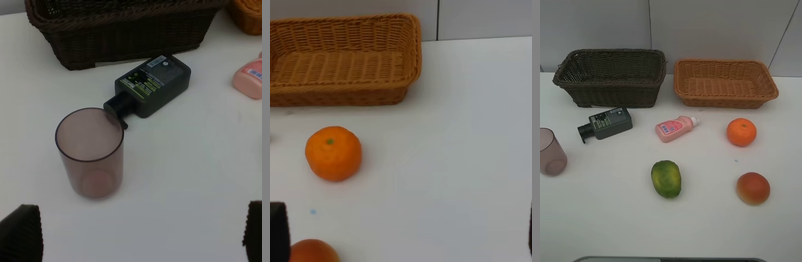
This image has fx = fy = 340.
Relative to where the hand is now, is the orange located at (333,152) left or right?
left

In gripper-forward terms, how far away is the orange located at (333,152) from the tips? (in mm)
roughly 279 mm

